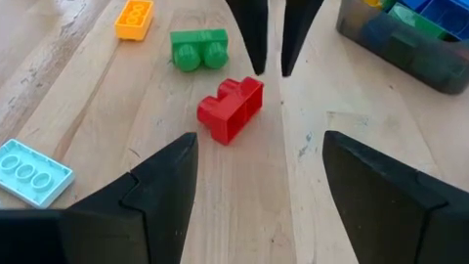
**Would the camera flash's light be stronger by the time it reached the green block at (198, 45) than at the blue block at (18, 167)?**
no

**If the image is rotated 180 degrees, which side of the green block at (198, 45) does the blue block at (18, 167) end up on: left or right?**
right

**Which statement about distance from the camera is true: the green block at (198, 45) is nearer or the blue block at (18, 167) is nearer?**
the blue block is nearer

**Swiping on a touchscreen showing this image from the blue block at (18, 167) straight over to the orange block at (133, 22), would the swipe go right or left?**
right

